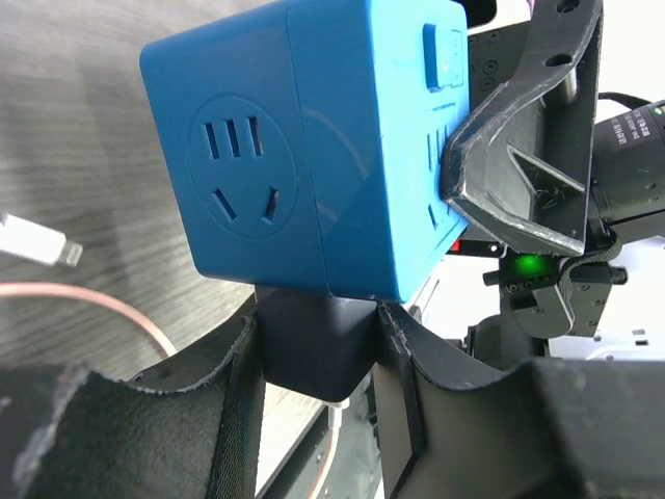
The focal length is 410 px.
What's the distance from my viewpoint to the spot at x=626, y=165? -> 21.3 cm
Range to the spot at x=147, y=386? -> 7.0 cm
farther from camera: the spot at x=517, y=248 than the spot at x=437, y=209? (yes/no) -> yes
Depth to the spot at x=335, y=189, please. -> 8.2 cm
